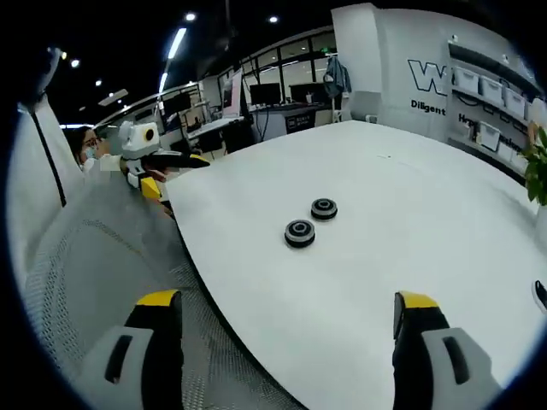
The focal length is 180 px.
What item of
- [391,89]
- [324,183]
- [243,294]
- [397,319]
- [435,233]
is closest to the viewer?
[397,319]

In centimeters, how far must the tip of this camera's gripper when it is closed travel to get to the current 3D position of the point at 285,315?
7.9

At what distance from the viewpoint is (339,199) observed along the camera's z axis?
363mm

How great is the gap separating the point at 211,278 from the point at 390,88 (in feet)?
9.304

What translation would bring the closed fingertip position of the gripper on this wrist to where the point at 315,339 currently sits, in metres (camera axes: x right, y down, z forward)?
(0.030, 0.073, 0.025)

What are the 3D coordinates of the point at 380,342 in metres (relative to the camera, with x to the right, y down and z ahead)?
(0.103, 0.140, 0.130)

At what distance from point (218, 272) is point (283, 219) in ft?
0.485

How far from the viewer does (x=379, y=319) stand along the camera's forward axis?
0.154m

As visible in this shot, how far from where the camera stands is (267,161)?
0.609m

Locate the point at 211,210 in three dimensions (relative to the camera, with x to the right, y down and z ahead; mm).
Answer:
(-157, 2, 378)

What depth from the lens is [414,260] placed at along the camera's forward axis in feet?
0.685

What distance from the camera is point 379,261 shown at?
0.729 ft

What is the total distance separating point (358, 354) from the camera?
127 mm

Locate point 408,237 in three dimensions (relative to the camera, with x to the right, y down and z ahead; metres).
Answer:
(0.210, 0.046, 0.249)

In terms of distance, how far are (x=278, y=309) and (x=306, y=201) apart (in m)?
0.234

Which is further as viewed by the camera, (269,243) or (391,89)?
(391,89)

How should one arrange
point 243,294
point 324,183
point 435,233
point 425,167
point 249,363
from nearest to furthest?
point 249,363 → point 243,294 → point 435,233 → point 324,183 → point 425,167

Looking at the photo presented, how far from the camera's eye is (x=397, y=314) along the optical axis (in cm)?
7.9

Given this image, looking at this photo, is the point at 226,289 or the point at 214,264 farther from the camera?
the point at 214,264

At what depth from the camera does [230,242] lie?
291 mm

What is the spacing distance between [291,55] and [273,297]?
173.12 inches

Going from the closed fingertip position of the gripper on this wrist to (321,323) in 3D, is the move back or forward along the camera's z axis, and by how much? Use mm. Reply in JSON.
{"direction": "forward", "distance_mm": 40}

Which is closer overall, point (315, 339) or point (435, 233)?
point (315, 339)

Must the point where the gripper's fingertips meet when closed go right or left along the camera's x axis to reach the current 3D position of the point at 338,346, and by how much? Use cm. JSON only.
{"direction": "right", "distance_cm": 5.3}

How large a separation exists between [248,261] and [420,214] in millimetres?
336

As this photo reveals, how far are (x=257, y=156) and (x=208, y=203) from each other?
0.327 metres

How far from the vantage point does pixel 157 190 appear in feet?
0.782
